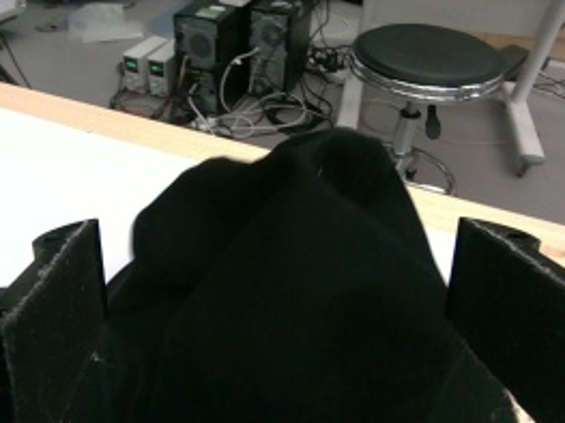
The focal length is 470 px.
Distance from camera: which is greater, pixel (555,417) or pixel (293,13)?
pixel (293,13)
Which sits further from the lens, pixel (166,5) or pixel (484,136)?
pixel (166,5)
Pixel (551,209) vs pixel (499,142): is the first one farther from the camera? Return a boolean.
false
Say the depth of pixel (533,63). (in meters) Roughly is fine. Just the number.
1.7
